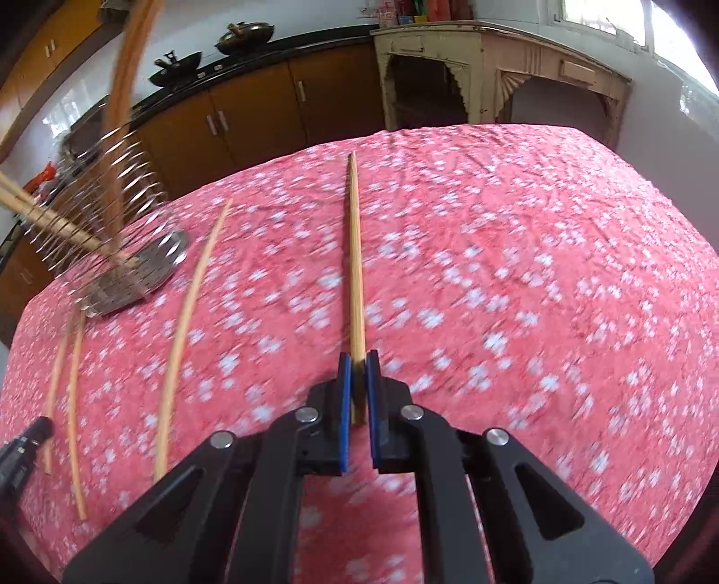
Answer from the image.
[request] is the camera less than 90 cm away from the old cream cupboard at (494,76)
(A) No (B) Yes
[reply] (B) Yes
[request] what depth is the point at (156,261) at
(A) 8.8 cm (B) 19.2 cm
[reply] (B) 19.2 cm
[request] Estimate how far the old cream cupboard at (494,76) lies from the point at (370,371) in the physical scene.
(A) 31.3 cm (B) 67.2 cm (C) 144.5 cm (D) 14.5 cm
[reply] (B) 67.2 cm
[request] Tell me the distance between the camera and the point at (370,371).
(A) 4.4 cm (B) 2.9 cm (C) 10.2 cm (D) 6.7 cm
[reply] (C) 10.2 cm
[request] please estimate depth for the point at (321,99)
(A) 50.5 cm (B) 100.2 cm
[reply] (B) 100.2 cm
